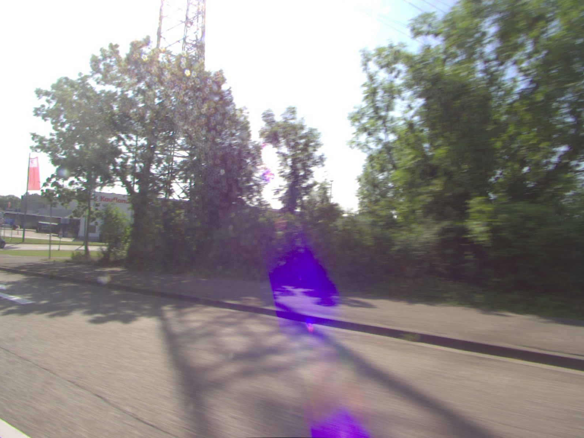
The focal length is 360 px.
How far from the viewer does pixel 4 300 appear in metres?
7.51

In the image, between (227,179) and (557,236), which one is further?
(227,179)

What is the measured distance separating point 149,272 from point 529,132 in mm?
12251

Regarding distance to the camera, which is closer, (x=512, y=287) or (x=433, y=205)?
(x=512, y=287)

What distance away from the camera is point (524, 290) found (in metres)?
6.69

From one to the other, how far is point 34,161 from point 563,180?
189ft

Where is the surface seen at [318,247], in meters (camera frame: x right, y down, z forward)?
(0.65, 0.68, 9.05)

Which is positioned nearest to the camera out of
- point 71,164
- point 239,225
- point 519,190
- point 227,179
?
point 519,190

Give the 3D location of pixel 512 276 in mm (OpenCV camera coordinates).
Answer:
(4062, 1020, 6688)

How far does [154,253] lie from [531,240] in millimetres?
11354

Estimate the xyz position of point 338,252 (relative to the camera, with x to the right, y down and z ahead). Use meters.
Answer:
(1.12, 0.77, 8.72)

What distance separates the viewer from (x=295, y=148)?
37.0ft

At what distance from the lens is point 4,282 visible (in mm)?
10518

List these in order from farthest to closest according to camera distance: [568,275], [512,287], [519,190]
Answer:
[519,190] → [512,287] → [568,275]

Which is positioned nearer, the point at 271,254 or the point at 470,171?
the point at 470,171

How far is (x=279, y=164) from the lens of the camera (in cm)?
1240

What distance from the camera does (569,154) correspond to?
9787 mm

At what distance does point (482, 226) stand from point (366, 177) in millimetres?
9812

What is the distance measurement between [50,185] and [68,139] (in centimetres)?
609

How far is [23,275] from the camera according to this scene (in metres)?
12.2

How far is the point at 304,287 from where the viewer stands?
870cm

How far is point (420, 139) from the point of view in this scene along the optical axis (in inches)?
370

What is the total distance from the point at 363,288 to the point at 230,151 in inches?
261
